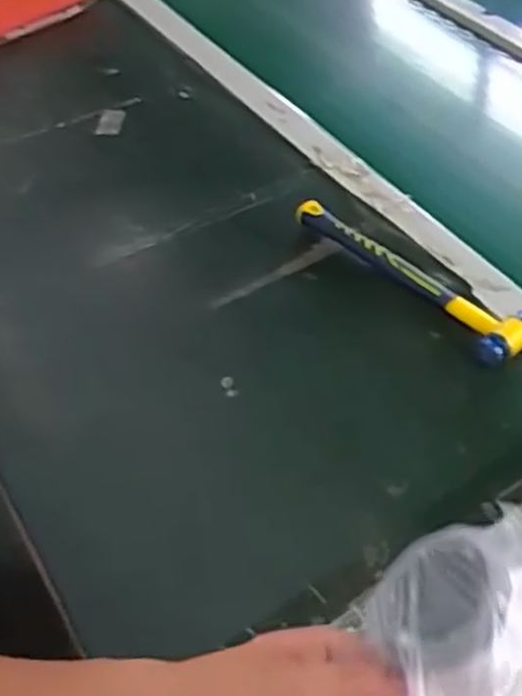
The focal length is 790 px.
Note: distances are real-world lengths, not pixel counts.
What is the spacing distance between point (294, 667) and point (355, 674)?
26 mm

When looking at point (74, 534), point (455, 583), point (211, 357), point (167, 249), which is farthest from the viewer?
point (167, 249)

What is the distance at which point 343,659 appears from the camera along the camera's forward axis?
32.8 centimetres

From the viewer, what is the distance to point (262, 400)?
0.618 meters

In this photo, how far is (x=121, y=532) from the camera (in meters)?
0.570

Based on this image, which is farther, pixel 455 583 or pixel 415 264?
pixel 415 264

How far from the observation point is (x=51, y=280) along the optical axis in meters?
0.713

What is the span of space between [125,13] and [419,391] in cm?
70.7

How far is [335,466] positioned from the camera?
1.866ft

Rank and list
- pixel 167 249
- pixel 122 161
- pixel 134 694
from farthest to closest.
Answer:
1. pixel 122 161
2. pixel 167 249
3. pixel 134 694

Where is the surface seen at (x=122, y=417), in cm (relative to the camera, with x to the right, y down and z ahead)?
(-10.6, 5.3, 61.7)

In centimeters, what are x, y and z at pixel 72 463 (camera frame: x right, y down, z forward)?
(-13.8, 8.5, 59.7)

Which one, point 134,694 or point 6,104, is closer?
point 134,694

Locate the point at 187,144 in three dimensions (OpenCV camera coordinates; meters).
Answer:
(-0.079, -0.220, 0.862)

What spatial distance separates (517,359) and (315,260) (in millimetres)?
204

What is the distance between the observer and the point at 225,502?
57.2 cm

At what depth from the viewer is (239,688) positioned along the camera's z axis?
32.5 cm

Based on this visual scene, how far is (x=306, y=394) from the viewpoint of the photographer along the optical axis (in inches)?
24.21

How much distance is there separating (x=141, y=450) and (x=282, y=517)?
0.389ft

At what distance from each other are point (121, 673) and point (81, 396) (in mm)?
297

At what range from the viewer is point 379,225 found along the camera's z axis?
72.7cm

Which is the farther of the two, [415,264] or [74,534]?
[415,264]

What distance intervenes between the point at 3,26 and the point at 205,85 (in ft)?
0.937
